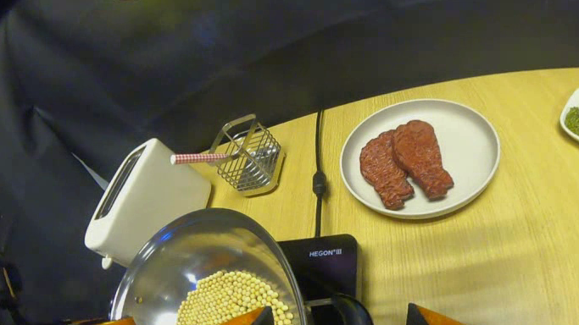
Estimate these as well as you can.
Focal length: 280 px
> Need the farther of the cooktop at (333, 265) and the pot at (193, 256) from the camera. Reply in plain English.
The pot.
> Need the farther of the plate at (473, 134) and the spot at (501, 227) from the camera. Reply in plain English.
The plate at (473, 134).
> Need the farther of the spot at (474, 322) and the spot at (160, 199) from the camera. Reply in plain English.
The spot at (160, 199).
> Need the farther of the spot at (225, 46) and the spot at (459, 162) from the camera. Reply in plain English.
The spot at (225, 46).
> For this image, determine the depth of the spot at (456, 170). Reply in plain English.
I'd say 298 mm.
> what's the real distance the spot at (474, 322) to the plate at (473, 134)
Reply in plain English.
Straight line: 278 mm.
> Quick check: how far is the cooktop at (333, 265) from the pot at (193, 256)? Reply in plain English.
Somewhere around 160 mm.
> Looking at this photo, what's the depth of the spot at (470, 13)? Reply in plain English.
Roughly 332 mm from the viewpoint.
